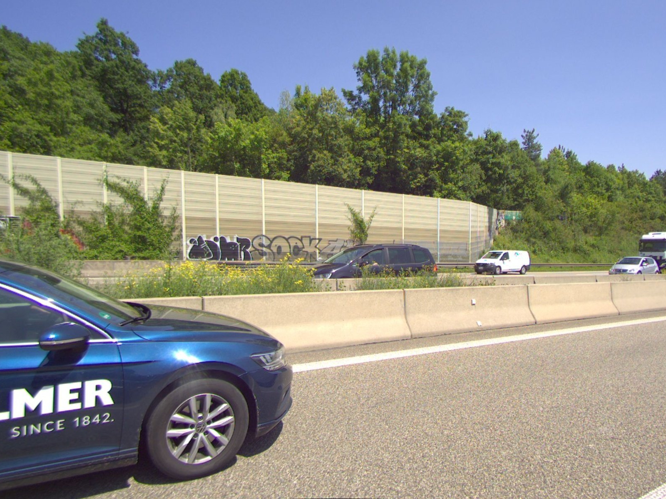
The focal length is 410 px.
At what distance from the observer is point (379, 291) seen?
7066 mm

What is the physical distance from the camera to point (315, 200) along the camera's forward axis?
28.9m

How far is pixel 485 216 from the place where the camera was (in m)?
46.4

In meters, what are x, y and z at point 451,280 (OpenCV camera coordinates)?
(2.62, 0.65, 9.04)

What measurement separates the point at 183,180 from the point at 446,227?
72.6ft

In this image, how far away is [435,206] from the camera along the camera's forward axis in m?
35.1

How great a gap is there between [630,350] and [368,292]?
13.9ft

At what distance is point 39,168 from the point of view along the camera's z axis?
20892 millimetres

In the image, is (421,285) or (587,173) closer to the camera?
(421,285)

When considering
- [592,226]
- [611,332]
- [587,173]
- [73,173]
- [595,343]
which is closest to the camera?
[595,343]

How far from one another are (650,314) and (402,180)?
28097 millimetres

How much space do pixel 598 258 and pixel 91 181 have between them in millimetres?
56856

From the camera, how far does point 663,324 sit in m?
8.83

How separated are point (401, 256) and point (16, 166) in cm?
1966

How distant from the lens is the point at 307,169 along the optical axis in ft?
108

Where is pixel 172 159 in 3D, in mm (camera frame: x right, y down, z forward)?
(-14406, -7746, 37006)

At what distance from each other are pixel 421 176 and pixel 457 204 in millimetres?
4051

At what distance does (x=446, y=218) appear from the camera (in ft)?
118

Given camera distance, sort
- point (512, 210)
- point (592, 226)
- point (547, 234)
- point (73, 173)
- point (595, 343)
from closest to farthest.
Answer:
point (595, 343) → point (73, 173) → point (547, 234) → point (512, 210) → point (592, 226)

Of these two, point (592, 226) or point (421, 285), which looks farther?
point (592, 226)

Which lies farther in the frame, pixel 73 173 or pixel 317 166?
pixel 317 166

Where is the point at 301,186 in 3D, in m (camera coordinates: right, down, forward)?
(-2.19, -4.18, 28.31)

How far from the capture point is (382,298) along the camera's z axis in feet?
23.3
